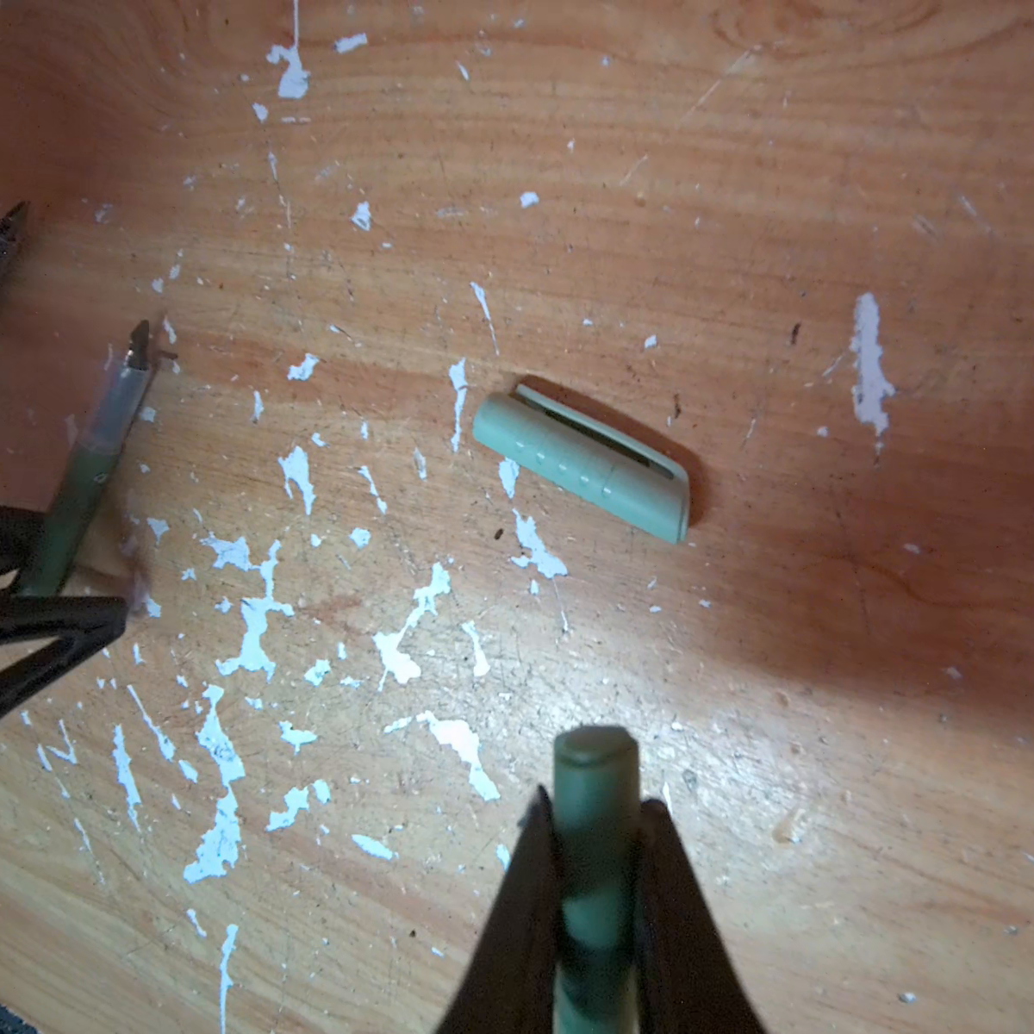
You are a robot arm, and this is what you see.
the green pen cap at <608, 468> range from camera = 137 millimetres
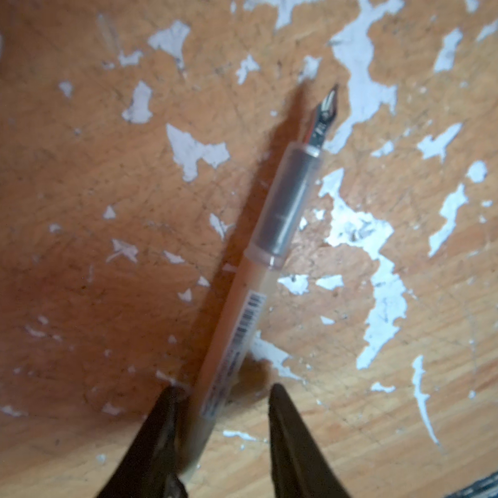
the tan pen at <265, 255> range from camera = 76 millimetres
